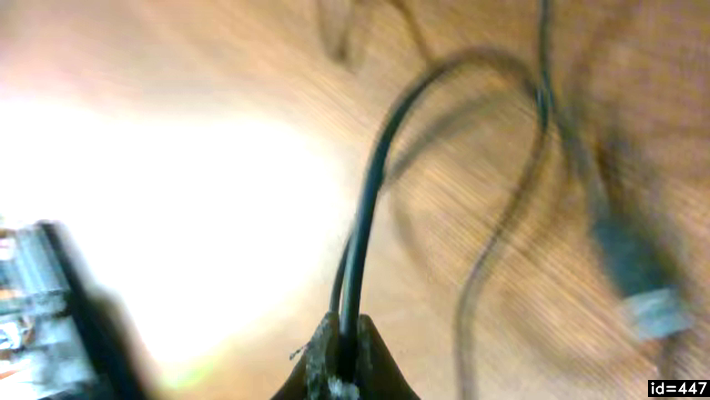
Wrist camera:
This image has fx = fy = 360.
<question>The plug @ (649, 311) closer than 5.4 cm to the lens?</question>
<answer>no</answer>
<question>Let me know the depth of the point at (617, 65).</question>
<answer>14.0 cm</answer>
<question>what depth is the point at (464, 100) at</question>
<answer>16.8 cm</answer>
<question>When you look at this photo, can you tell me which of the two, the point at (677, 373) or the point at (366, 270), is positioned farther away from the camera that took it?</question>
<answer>the point at (366, 270)</answer>
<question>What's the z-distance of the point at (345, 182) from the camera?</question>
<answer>19.6 cm</answer>
